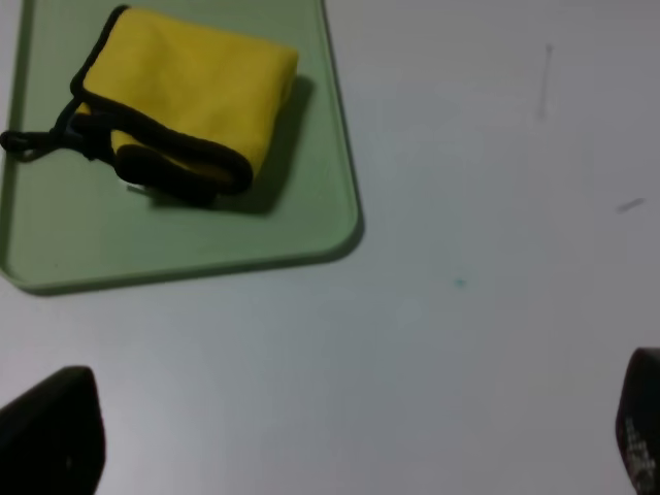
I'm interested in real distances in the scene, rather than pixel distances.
* **direct distance the point at [210, 175]–the point at [258, 323]:** 11.0 cm.
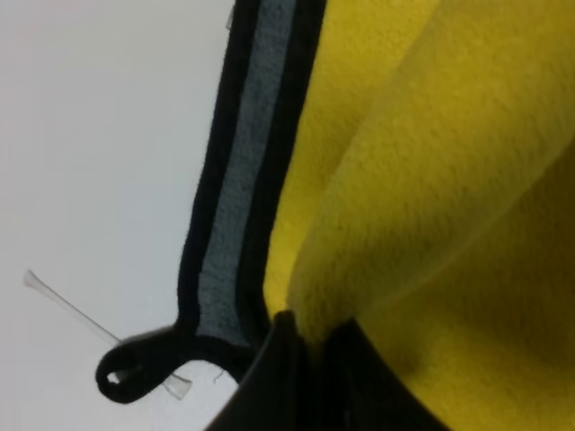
* **direct distance the white table @ [89, 135]–the hem strip @ [239, 198]:** 6.7 cm.
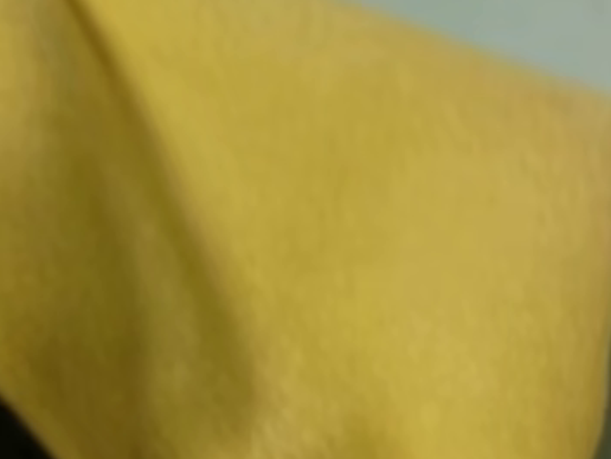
* **direct distance the point at [521, 54]–the point at [577, 71]:** 1.2 cm.
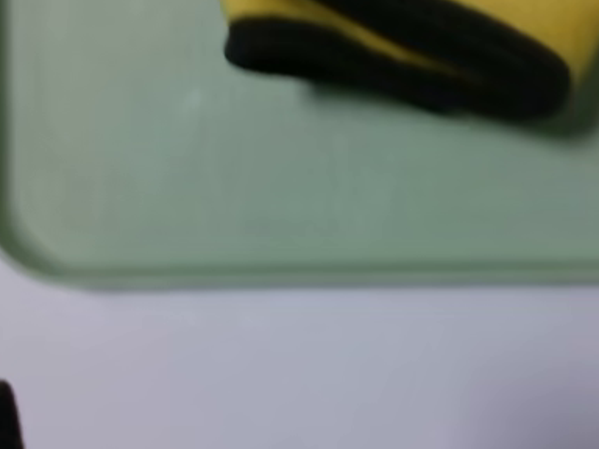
* **direct distance the tray @ [337, 201]–the point at [103, 152]:** 8.2 cm.
